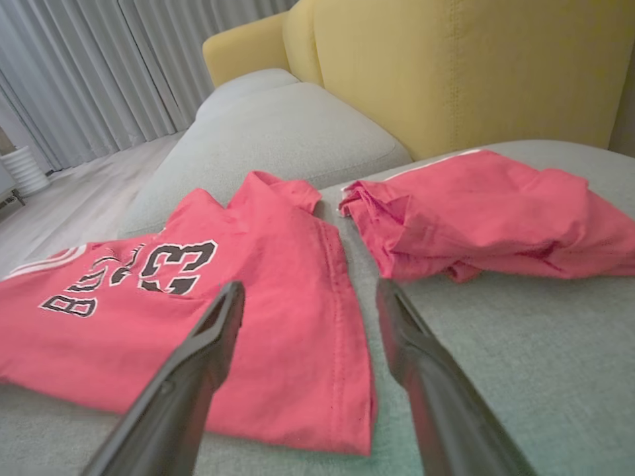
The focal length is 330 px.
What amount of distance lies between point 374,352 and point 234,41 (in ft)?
9.056

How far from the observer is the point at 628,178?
282mm

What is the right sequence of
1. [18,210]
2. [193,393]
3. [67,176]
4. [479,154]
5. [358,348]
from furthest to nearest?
[67,176] → [18,210] → [479,154] → [358,348] → [193,393]

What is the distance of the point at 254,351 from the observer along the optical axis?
172 mm

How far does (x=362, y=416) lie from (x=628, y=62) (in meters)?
0.655

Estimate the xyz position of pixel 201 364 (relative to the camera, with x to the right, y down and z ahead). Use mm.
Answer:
(-27, 30, 73)

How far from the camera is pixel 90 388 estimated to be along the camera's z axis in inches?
6.85

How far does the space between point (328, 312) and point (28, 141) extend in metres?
4.231

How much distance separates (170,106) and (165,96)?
0.317 feet

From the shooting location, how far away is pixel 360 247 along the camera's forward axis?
0.257 meters

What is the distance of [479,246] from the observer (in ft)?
0.569

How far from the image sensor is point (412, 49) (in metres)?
0.536

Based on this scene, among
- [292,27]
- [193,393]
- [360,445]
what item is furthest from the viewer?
[292,27]

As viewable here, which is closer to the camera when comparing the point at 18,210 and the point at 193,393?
the point at 193,393

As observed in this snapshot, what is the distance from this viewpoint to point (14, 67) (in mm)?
2879

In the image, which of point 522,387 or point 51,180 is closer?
point 522,387

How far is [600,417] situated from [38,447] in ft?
0.917

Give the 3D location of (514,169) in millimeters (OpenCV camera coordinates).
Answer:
(157, -54, 268)

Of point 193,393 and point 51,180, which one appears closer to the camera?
point 193,393

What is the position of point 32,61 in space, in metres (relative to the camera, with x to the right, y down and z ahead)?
(-2.608, -1.621, 2.895)

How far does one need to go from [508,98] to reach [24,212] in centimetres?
298.5

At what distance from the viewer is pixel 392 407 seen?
0.147m

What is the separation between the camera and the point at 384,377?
160 mm
